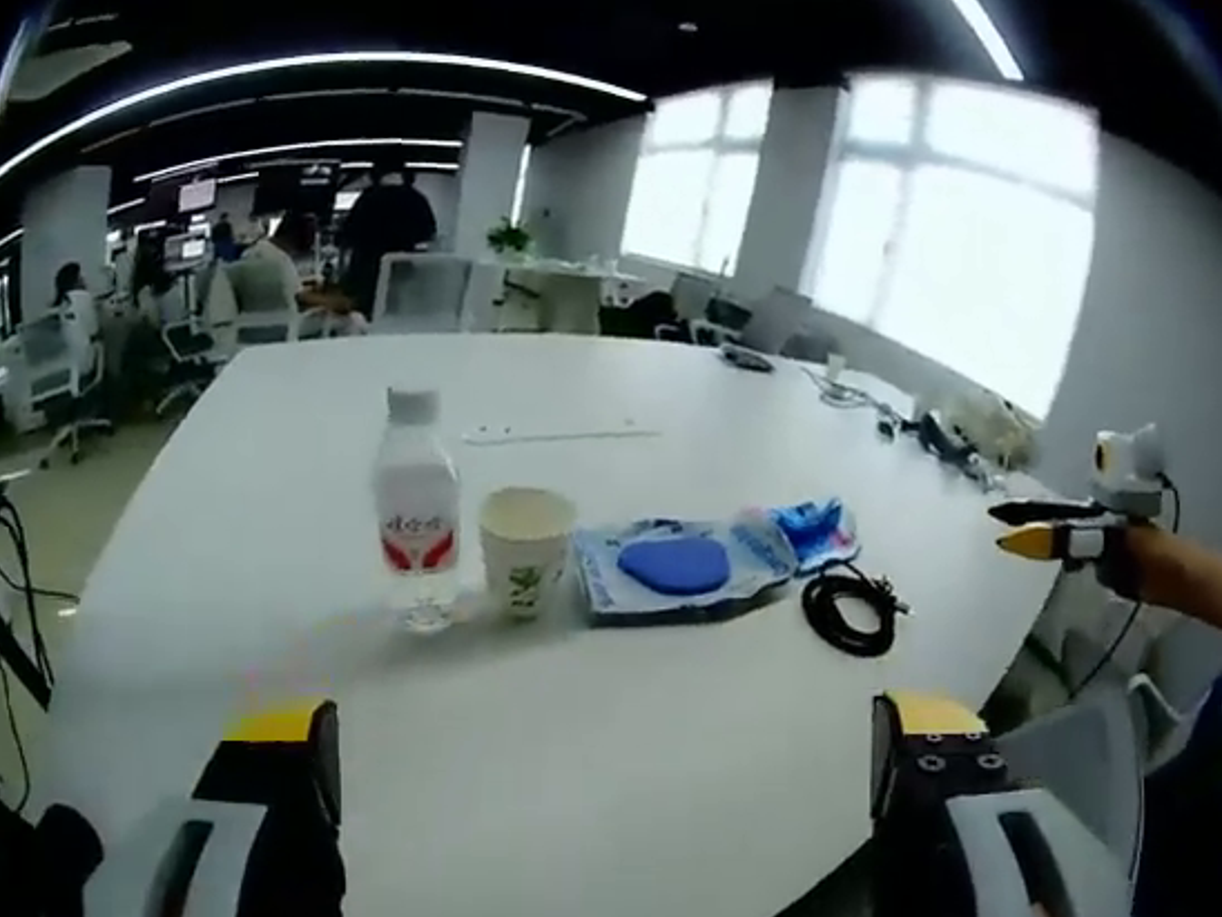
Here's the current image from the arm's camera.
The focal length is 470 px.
> If the paper cup is to end up where the office is now, must it go left or right in the camera view?
left
> If a person described the blue packet at (806, 527) as being to the left of the office here, did they make an error?
yes
> If a scanner read this picture from top to bottom, which of the office or the blue packet at (806, 527) would get scanned last?
the blue packet
> With left and right reversed by mistake, which of the blue packet at (806, 527) or the paper cup would be picked as 'the one on the right'?
the paper cup
> In top-left-origin pixel coordinates, would checking whether the y of the office is below the y of the blue packet at (806, 527) numerically return true?
yes
